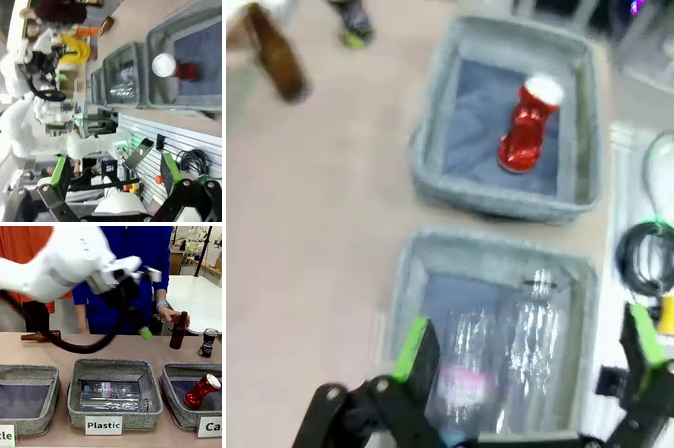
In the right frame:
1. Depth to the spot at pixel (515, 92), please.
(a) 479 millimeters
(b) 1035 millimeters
a
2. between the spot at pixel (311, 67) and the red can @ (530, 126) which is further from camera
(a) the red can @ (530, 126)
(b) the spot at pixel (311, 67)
b
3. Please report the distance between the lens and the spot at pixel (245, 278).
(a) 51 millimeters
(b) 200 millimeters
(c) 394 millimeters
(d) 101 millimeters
c
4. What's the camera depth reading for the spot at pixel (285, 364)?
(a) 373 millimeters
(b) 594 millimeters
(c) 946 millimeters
a
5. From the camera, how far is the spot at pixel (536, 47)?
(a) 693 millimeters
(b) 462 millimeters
b
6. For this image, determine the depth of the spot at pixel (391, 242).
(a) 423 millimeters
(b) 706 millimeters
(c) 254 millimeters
a
